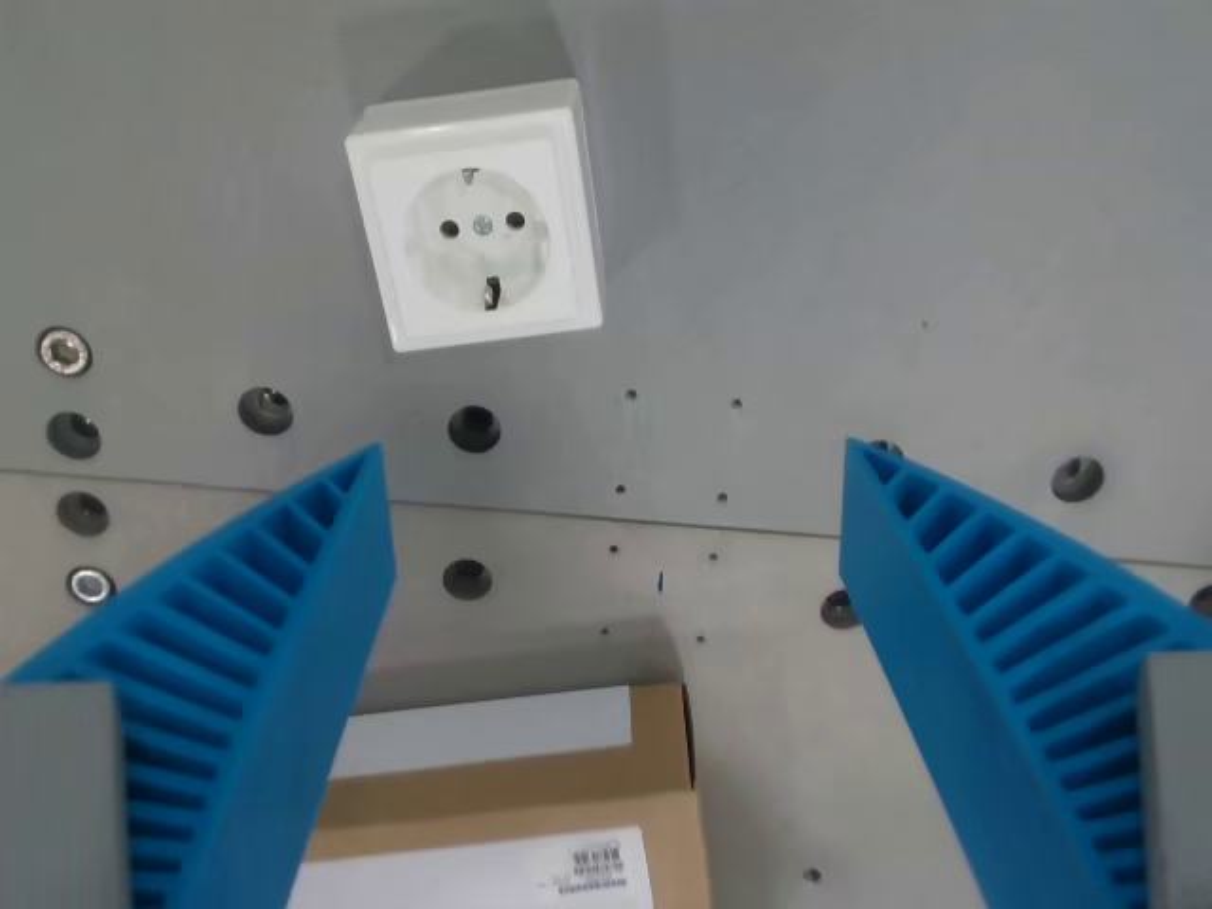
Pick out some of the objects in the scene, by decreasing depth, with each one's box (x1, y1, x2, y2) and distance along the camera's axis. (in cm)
- cardboard box: [290, 686, 710, 909]; 38.2 cm
- white power socket: [347, 80, 602, 350]; 32.2 cm

